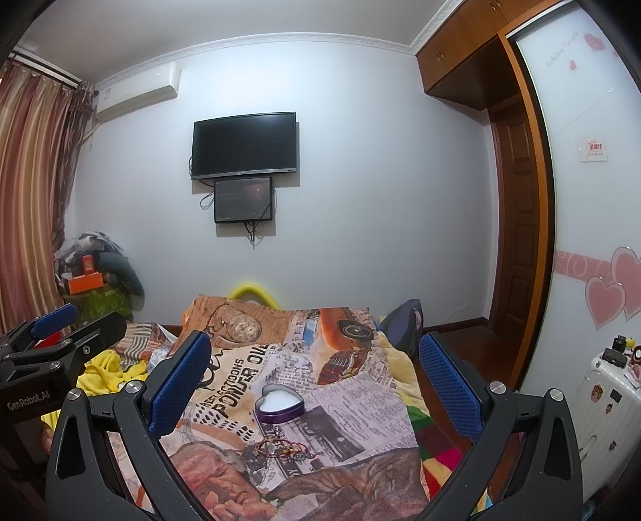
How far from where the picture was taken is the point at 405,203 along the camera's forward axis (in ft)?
5.496

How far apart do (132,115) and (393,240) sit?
236.2cm

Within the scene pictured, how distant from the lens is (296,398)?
47.5cm

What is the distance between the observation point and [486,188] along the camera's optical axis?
1.706m

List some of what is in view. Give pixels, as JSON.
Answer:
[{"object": "white suitcase", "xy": [601, 404]}]

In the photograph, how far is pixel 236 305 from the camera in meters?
0.984

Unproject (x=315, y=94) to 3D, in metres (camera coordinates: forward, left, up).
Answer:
(1.489, -0.018, 1.231)

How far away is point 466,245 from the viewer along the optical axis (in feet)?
5.831

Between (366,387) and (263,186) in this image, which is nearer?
(366,387)

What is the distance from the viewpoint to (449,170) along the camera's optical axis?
65.19 inches

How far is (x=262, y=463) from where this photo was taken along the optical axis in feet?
0.968

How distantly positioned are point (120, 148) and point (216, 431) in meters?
2.161

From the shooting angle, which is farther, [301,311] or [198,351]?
[301,311]

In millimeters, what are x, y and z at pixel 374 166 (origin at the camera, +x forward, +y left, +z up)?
(1612, -435, 696)

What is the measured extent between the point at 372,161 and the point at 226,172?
0.999 metres

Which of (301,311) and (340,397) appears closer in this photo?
(340,397)

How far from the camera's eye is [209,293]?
1669 millimetres

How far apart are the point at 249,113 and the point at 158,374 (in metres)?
1.834
